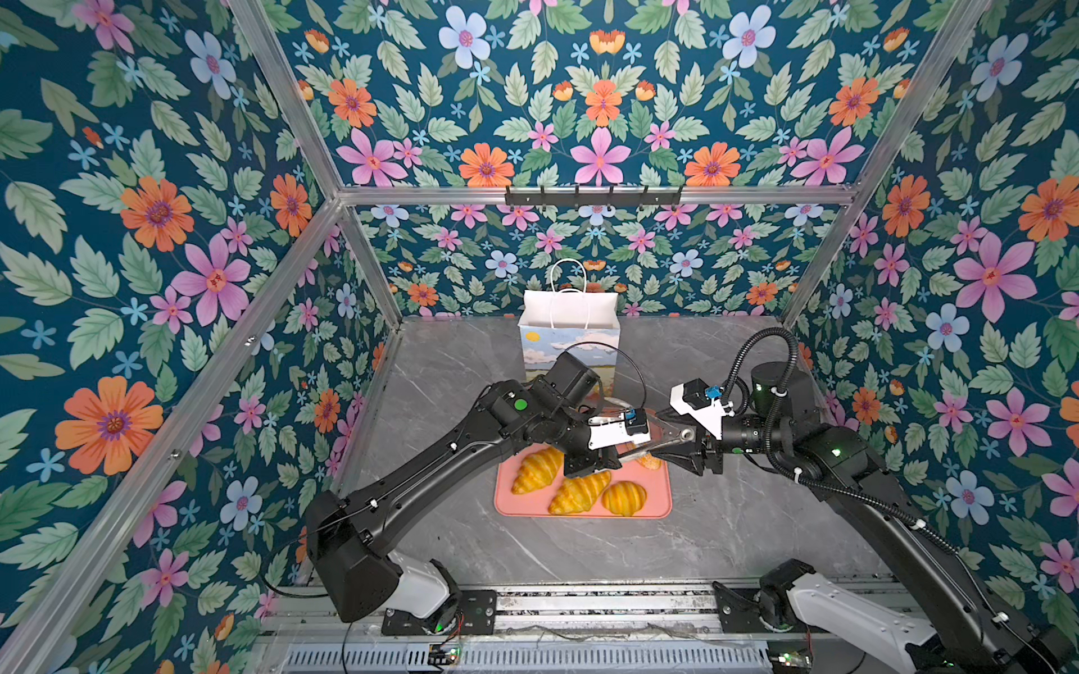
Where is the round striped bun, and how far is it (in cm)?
(625, 497), 84.5 cm
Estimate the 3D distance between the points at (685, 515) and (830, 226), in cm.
78.6
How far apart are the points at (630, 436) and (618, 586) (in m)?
0.39
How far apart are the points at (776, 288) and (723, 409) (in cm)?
78.4
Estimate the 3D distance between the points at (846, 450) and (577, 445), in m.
0.34
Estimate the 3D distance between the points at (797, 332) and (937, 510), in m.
0.59
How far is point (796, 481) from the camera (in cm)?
48.8
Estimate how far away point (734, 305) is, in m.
1.24
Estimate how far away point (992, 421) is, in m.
0.68
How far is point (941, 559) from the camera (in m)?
0.42
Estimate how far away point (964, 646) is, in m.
0.40
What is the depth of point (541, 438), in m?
0.54
